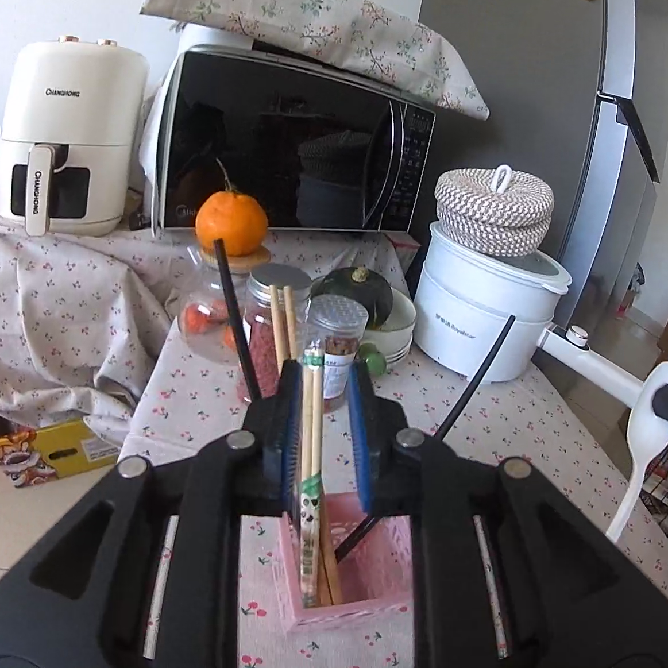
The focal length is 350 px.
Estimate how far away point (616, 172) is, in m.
0.43
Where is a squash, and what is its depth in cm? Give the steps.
Position in the image: (356, 283)
Opposite edges: (327, 275), (390, 310)
Size in pixels = sqrt((390 - 327)^2 + (310 - 275)^2) = 72 px
True size ≈ 9.4 cm
Distance from the camera = focal length * true size / size in pixels = 350 * 9.4 / 72 = 45.7 cm
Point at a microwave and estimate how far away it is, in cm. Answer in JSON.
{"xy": [328, 148], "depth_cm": 51.0}
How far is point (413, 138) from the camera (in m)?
0.57
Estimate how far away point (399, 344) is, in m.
0.42
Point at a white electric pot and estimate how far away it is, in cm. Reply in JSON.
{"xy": [468, 293], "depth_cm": 42.3}
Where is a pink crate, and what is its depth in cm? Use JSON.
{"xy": [375, 574], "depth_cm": 17.4}
